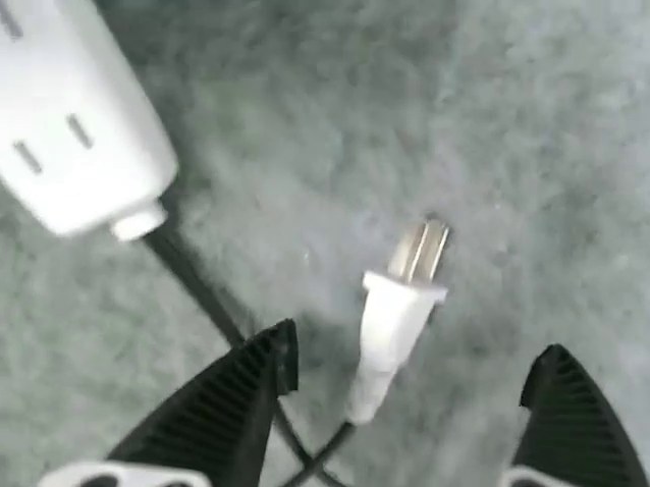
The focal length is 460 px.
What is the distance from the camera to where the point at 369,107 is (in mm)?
116

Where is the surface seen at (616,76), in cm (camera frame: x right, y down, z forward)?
(7.5, -4.3, 11.9)

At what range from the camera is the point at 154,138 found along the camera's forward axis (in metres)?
0.102

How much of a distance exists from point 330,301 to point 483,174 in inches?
2.20

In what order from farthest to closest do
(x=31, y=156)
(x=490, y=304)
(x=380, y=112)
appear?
(x=490, y=304), (x=380, y=112), (x=31, y=156)

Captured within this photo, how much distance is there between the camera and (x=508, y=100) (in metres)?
0.119

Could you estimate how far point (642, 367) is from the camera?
0.516ft

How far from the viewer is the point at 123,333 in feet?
0.445

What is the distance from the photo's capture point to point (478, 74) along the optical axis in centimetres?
11.6

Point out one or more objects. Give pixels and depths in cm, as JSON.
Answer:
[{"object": "loose plug", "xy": [395, 310], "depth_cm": 13.5}]

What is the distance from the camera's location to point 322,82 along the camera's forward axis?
0.370 feet

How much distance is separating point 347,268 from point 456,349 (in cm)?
4.8

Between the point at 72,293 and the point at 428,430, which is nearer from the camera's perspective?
the point at 72,293

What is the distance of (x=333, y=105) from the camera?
0.378ft

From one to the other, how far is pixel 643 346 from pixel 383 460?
9.5cm

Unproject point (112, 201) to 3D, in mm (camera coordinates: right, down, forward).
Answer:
(-47, -9, 102)

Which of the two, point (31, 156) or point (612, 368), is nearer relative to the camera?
point (31, 156)

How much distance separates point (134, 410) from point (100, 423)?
1.2 cm
